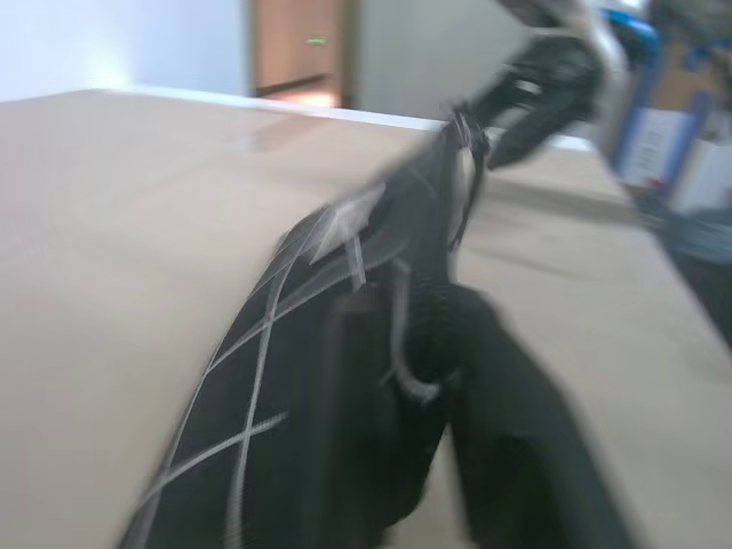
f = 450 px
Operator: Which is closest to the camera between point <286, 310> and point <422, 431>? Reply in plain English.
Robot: Point <422, 431> sits closer.
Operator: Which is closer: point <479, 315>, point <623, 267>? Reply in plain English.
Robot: Looks like point <479, 315>.
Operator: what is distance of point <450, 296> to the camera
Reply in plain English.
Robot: Roughly 8.0 centimeters.
